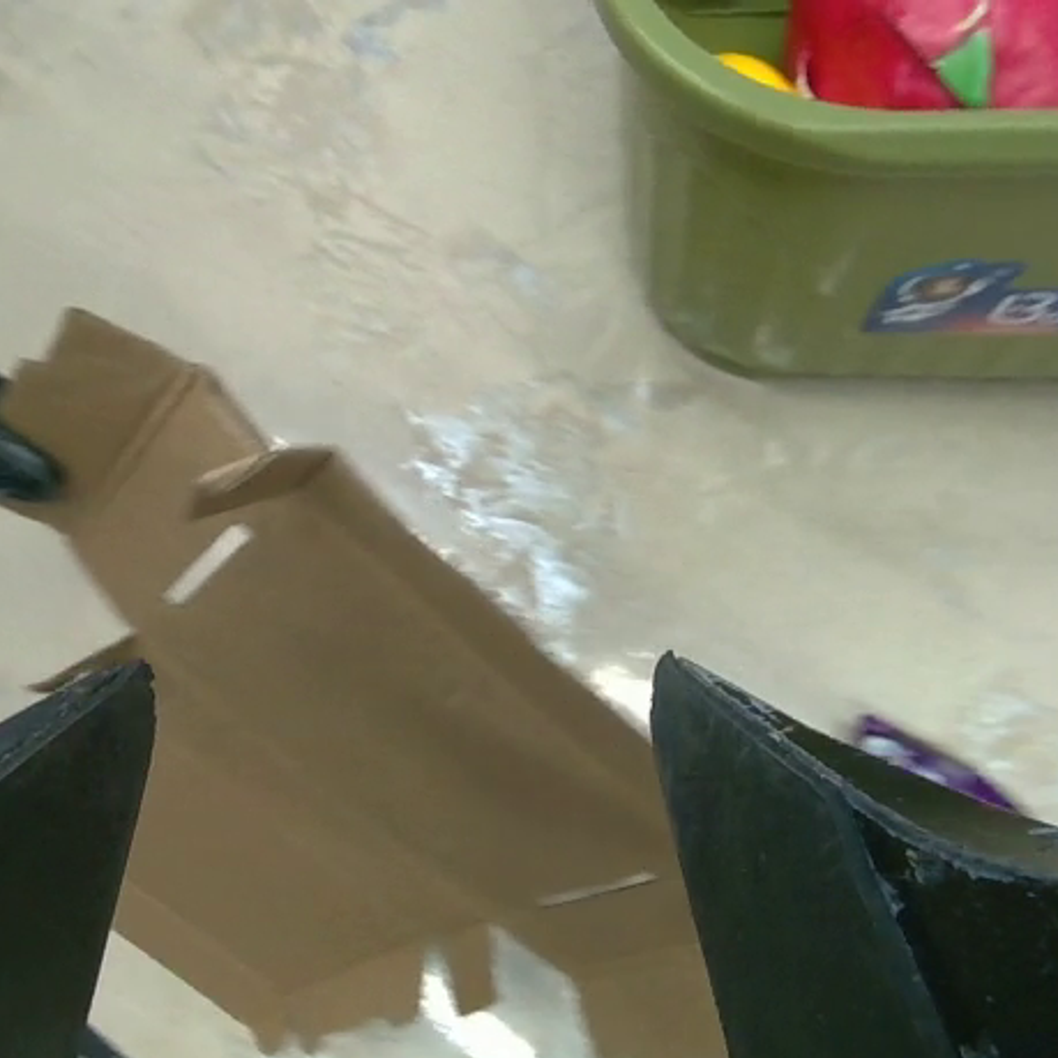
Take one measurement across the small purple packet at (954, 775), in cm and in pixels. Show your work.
True size ≈ 5.8 cm
Edges: (855, 726), (1020, 808)
Size in the image = sqrt((1020 - 855)^2 + (808 - 726)^2) = 184 px
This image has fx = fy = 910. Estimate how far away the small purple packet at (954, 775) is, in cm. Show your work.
Distance from the camera = focal length * true size / size in the image = 910 * 5.8 / 184 = 28.7 cm
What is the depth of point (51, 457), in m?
0.195
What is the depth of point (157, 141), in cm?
44.4
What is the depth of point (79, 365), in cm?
17.3
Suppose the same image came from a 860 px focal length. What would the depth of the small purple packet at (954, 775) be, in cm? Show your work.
Distance from the camera = focal length * true size / size in the image = 860 * 5.8 / 184 = 27.1 cm
